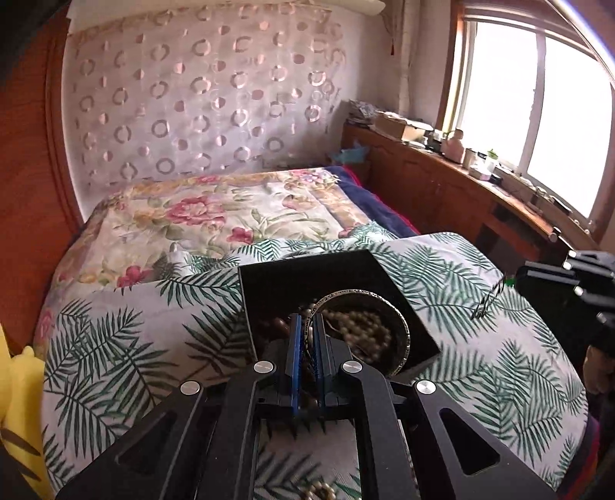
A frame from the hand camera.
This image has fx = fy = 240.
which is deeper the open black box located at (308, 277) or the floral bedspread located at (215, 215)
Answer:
The floral bedspread
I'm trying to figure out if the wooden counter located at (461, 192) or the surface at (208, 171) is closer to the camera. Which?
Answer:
The wooden counter located at (461, 192)
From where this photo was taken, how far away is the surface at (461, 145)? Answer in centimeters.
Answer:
Roughly 118.5 cm
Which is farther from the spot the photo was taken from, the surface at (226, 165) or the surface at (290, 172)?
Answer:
The surface at (226, 165)
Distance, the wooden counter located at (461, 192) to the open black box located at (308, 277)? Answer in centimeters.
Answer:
Roughly 132.9 cm
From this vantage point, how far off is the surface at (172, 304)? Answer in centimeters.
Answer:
Roughly 22.0 cm
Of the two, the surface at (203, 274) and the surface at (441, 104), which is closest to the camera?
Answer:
The surface at (203, 274)
